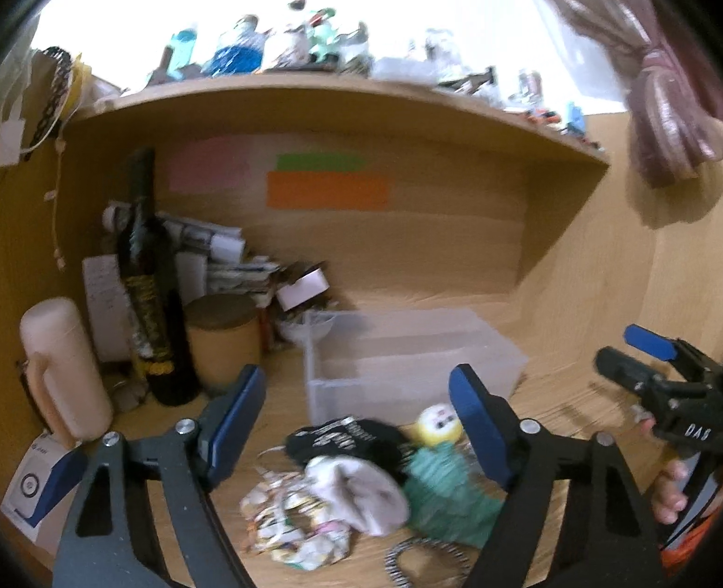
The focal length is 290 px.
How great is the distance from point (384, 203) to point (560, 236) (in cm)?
34.3

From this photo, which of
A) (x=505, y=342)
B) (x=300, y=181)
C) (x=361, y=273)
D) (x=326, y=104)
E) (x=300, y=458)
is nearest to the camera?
(x=300, y=458)

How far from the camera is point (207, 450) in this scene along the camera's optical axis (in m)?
0.061

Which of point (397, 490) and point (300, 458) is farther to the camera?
point (300, 458)

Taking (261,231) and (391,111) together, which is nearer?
(391,111)

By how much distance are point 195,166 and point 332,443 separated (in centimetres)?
44.7

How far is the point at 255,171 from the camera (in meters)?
0.407

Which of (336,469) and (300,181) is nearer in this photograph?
(336,469)

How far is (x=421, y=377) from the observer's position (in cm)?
26.4

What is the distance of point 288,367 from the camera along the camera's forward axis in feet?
1.268

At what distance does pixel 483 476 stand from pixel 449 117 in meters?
0.386

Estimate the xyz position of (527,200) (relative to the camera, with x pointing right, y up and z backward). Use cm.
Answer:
(35.7, 20.0, -51.9)

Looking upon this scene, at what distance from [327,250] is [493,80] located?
1.207ft

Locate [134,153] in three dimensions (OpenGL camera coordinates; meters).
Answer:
(-0.223, 0.139, -0.190)

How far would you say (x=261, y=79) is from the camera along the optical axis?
192mm

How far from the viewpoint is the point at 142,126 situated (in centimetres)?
23.9

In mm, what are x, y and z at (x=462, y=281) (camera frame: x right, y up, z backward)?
(205, 25, -554)

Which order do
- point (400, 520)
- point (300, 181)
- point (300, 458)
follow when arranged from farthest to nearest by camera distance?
point (300, 181) > point (300, 458) > point (400, 520)

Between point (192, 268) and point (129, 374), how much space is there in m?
0.193

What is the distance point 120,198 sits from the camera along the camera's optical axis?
0.326 meters

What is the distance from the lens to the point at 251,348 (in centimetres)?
29.6

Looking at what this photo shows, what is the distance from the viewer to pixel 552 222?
0.457m

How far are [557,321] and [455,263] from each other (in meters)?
0.239
